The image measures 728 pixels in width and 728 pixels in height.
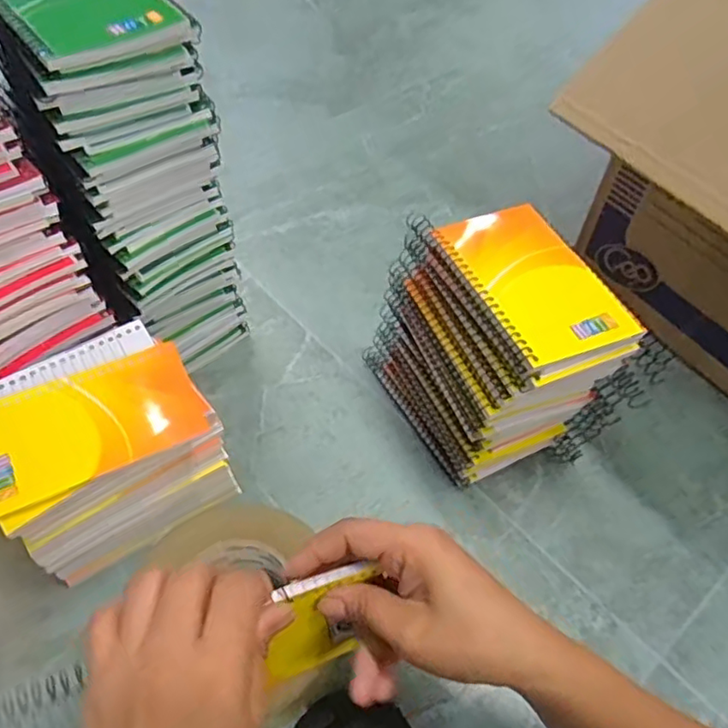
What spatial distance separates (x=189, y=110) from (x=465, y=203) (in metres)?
0.388

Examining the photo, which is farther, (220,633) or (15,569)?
(15,569)

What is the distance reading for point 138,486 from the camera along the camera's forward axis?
396 mm

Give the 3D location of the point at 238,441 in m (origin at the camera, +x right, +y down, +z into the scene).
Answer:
(-0.103, 0.064, 0.500)

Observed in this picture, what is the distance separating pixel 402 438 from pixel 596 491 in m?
0.158

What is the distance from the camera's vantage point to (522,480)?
0.483 metres

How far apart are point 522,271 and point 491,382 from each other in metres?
0.078

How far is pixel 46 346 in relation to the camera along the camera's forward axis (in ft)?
1.374

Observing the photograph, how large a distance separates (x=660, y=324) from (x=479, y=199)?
0.246 meters

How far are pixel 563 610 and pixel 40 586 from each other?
14.16 inches

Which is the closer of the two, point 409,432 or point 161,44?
point 161,44

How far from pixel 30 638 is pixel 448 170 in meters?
0.622

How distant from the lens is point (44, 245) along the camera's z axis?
1.223ft

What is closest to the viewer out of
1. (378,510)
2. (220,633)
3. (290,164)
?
(220,633)

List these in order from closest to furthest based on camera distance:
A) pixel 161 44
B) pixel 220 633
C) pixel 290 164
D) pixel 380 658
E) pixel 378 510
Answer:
pixel 220 633, pixel 380 658, pixel 161 44, pixel 378 510, pixel 290 164

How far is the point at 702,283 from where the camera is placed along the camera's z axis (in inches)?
20.15

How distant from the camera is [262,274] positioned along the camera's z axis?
61.7 centimetres

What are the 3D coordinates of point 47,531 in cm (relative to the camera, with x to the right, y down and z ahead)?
(-19.0, 10.1, 36.5)

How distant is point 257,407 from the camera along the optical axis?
52.3cm

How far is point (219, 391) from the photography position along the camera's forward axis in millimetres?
530

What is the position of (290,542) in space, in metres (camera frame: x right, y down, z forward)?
(-0.048, 0.117, 0.397)

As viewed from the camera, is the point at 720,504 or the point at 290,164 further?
the point at 290,164

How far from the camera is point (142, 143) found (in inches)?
14.79
